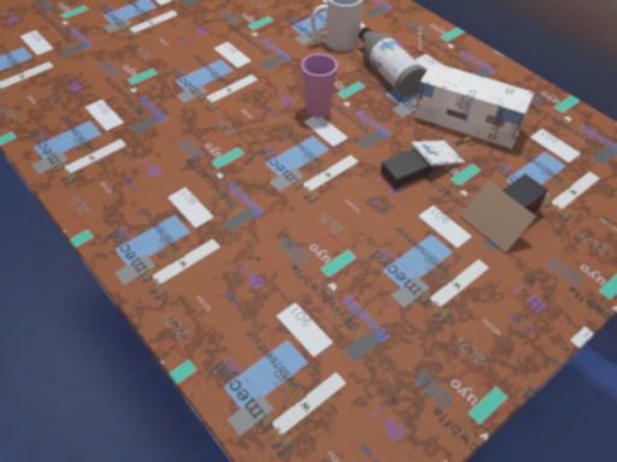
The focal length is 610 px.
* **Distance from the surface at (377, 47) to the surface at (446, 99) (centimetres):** 21.1
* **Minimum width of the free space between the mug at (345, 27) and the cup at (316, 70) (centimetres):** 17.2
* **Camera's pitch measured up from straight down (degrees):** 38
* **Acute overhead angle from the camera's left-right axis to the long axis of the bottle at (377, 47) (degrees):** 62
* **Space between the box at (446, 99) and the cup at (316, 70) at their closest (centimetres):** 16.2
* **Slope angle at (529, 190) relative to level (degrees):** 0
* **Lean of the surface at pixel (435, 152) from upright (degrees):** 68
